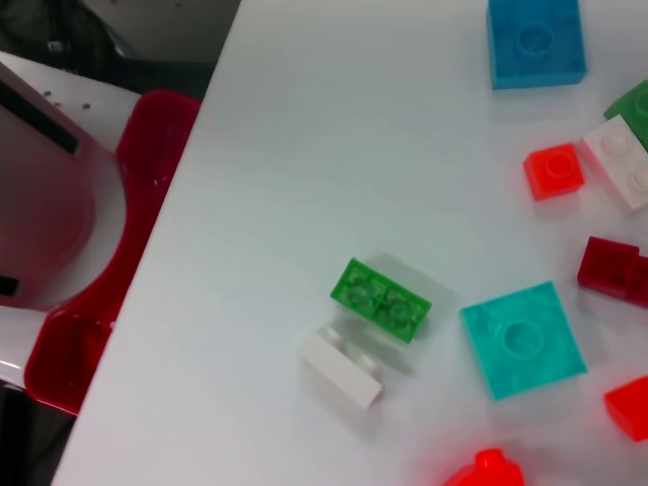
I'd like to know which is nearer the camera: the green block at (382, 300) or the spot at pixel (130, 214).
the green block at (382, 300)
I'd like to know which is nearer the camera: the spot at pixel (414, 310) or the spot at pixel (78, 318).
the spot at pixel (414, 310)
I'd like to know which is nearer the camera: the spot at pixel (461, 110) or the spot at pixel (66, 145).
the spot at pixel (461, 110)
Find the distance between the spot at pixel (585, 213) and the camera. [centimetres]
21.6 centimetres
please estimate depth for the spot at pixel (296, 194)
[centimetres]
22.6 centimetres
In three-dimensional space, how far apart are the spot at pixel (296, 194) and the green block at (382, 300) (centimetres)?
5.1 centimetres
